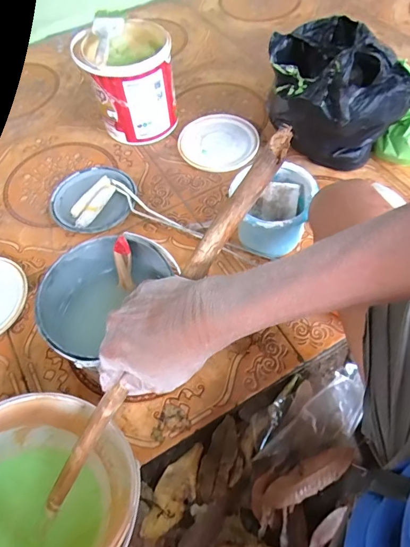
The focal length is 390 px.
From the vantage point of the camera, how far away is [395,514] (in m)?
0.325

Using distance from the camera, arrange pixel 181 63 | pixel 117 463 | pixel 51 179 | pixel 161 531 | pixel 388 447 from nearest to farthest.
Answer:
pixel 388 447
pixel 117 463
pixel 161 531
pixel 51 179
pixel 181 63

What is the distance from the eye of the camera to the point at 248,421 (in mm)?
616

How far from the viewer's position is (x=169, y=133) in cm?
92.4

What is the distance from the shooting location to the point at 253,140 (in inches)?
34.79

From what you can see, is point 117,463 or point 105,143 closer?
point 117,463

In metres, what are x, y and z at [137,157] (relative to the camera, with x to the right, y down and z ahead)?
(-0.153, -0.265, 0.896)

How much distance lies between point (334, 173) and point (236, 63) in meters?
0.486

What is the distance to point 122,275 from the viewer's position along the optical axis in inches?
22.50

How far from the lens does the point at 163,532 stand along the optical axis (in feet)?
1.763

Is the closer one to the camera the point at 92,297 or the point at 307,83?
the point at 92,297

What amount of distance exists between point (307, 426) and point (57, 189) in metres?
0.673

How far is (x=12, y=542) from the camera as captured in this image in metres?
0.461

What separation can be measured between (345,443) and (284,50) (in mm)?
724

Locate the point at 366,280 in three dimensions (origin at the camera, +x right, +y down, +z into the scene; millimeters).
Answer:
(102, 5, 249)

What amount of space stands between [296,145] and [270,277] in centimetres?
65.8

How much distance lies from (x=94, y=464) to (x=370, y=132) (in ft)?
2.378

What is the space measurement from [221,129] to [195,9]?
60.8 cm

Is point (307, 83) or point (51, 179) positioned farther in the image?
point (51, 179)

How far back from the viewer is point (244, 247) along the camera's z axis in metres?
0.717

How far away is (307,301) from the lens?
25.5 centimetres

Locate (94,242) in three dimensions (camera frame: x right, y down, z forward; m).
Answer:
(-0.154, -0.044, 0.550)

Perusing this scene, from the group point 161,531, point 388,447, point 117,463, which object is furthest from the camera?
point 161,531
